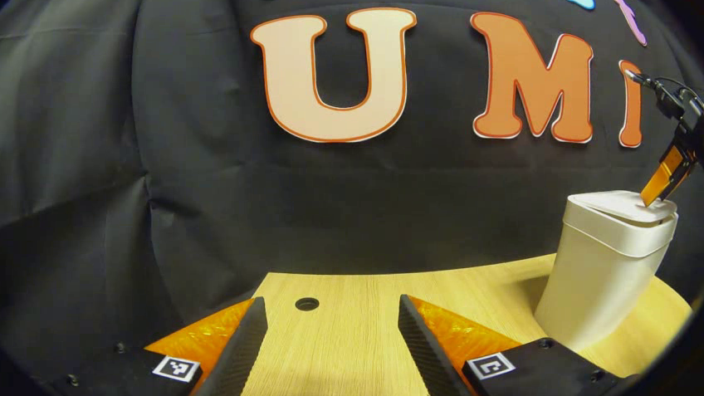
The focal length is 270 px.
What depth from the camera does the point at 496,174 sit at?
523mm

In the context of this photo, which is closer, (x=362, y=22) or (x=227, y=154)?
(x=362, y=22)

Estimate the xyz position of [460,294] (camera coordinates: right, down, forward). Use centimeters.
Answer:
(27.3, 27.3, 58.6)

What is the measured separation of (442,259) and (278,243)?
0.415 m

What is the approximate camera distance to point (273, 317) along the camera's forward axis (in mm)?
539

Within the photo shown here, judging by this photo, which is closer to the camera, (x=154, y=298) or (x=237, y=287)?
(x=154, y=298)

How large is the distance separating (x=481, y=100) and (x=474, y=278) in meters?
0.502

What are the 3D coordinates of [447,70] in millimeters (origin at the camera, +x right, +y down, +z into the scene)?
(187, -272, 429)

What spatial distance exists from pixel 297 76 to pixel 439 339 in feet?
1.632

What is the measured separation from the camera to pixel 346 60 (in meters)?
0.431

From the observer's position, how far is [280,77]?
0.445 meters

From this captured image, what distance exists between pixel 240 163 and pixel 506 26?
26.09 inches

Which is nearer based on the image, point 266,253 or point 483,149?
point 483,149

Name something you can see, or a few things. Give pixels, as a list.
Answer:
- garbage bin (603,273)

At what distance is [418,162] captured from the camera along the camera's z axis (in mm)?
518

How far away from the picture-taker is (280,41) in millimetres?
412

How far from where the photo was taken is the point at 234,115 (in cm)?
48.7

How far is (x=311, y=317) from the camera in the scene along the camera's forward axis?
0.545 metres
